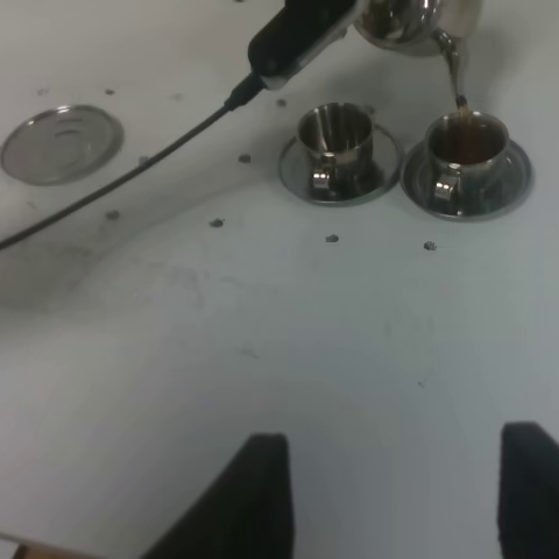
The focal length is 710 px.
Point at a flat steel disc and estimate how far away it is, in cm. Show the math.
Position in the image: (59, 142)
Edges: (5, 171), (116, 120)
Span in the image = sqrt((116 - 5)^2 + (171 - 120)^2) = 122 px
Real span ≈ 9.6 cm
Distance from the camera = focal length * real span / span in the image = 710 * 9.6 / 122 = 55.9 cm
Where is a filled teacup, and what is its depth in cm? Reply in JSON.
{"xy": [466, 150], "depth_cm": 50.8}
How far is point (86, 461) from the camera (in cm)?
40.2
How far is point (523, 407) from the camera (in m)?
0.400
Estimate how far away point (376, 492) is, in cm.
37.5
